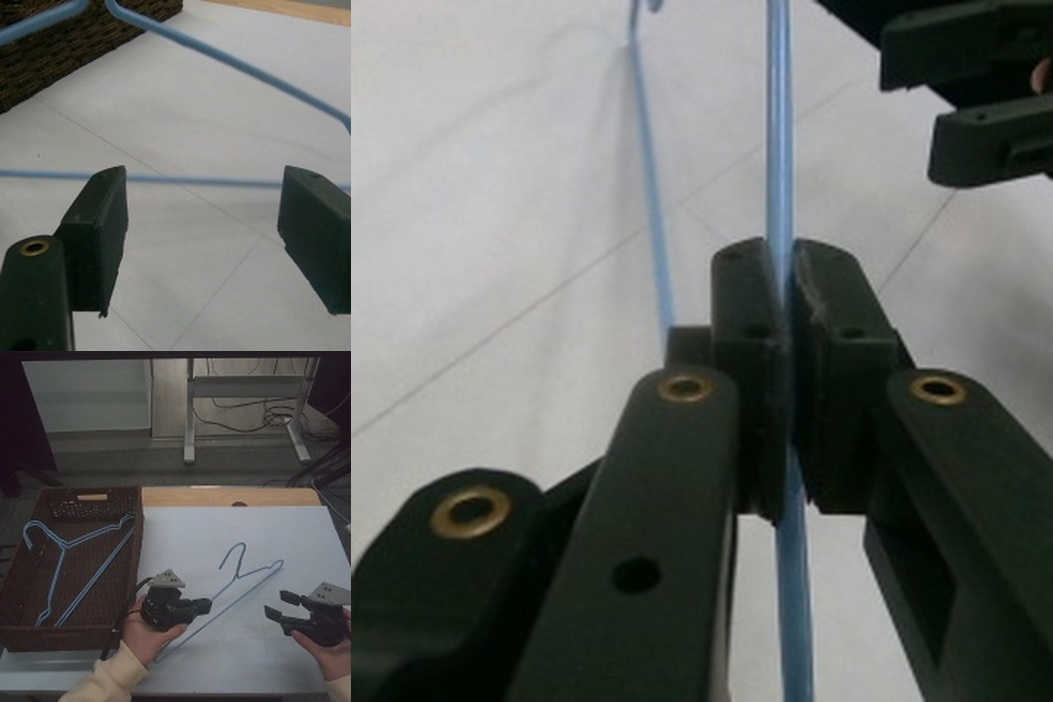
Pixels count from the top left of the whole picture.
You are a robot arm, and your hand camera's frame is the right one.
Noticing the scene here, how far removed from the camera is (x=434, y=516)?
6.3cm

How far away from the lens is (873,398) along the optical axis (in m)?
0.086

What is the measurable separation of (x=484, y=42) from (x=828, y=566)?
26.9 centimetres

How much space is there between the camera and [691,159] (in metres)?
0.300

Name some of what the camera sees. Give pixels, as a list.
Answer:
- blue wire [782, 220]

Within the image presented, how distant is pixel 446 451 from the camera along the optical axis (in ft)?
0.612

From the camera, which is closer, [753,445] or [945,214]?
[753,445]

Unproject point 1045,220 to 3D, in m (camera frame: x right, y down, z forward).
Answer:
(0.216, -0.082, 0.386)

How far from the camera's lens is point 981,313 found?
0.312m

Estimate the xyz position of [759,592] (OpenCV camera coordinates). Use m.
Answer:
(0.018, 0.075, 0.196)

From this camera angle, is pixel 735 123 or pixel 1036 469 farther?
pixel 735 123

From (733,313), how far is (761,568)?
13.0cm

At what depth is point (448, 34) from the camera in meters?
0.286

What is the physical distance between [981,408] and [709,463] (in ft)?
0.112

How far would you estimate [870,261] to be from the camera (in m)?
0.304

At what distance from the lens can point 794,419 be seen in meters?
0.100

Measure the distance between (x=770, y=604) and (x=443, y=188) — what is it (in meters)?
0.186

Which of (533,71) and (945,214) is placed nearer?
(533,71)
